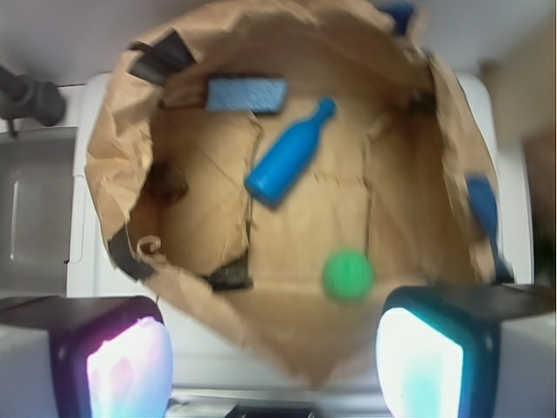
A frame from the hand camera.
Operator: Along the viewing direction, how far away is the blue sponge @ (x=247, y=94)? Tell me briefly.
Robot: The distance from the camera to the blue sponge @ (x=247, y=94) is 25.9 centimeters.
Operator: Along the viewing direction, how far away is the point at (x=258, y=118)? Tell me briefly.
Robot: The distance from the camera to the point at (x=258, y=118) is 27.5 centimeters.
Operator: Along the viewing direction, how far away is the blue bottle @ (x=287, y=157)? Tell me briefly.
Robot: The distance from the camera to the blue bottle @ (x=287, y=157) is 24.3 centimeters.
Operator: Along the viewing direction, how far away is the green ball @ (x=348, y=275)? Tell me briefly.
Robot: The distance from the camera to the green ball @ (x=348, y=275) is 22.2 centimeters.
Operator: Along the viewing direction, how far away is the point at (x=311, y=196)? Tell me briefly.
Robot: The distance from the camera to the point at (x=311, y=196) is 26.6 centimeters.
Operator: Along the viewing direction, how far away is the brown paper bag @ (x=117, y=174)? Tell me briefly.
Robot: The distance from the camera to the brown paper bag @ (x=117, y=174) is 16.0 centimeters.
